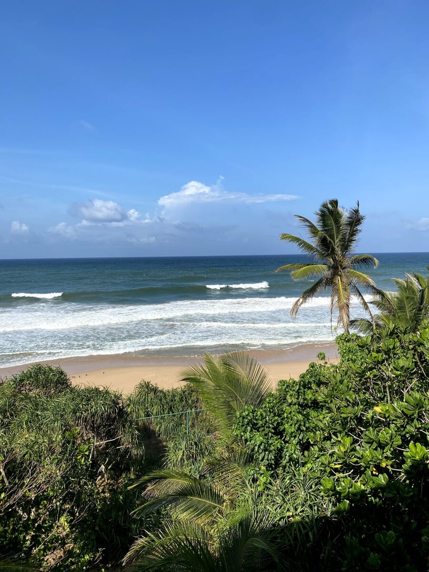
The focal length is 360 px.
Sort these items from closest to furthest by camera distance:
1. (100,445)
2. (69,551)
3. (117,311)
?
(69,551) < (100,445) < (117,311)

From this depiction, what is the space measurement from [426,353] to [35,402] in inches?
289

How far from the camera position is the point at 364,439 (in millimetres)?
3529

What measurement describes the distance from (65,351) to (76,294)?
22.2 meters

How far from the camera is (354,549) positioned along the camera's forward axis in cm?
239

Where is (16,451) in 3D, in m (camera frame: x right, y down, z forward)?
(-2.68, 2.24, 4.85)

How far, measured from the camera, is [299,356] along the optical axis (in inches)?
711

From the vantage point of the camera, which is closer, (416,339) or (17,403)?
(416,339)

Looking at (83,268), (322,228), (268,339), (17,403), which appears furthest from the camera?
(83,268)

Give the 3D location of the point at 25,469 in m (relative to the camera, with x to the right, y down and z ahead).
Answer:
(-2.51, 2.44, 4.75)

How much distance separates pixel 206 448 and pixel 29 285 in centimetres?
4769

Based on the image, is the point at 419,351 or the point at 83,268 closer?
the point at 419,351

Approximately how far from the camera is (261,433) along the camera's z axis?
17.3 feet

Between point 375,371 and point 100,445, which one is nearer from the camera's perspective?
point 375,371

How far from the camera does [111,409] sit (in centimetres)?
701

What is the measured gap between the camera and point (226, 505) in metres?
5.11

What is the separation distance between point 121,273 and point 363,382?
6215 centimetres

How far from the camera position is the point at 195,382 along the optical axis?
752 cm

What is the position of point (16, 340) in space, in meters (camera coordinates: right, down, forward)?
(-11.25, 3.08, 20.39)

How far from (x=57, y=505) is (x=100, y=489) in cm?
237

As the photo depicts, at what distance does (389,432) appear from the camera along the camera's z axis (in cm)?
341

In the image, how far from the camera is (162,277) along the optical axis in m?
58.1

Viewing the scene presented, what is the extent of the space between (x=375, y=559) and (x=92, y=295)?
3956 centimetres
